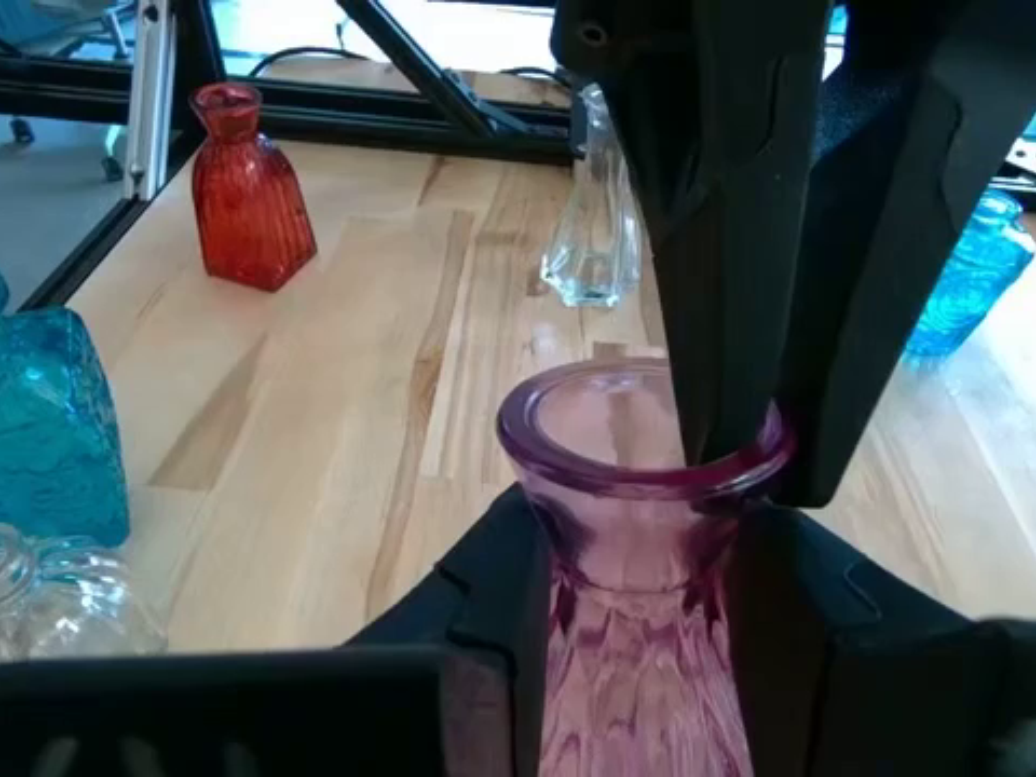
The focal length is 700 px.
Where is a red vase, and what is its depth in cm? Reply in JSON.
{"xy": [249, 201], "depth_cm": 40.8}
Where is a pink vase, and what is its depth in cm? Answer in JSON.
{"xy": [637, 510], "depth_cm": 7.8}
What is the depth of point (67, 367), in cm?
25.3
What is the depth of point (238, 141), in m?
0.397
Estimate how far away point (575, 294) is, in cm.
45.9
